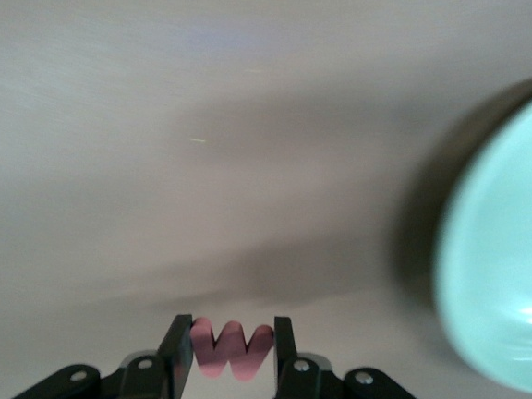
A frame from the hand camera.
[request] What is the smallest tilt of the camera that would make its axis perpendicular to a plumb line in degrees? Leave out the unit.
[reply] 73
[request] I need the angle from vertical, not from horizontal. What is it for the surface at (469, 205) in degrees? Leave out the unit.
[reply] 67
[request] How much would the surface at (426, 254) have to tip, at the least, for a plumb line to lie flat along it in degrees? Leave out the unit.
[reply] 90
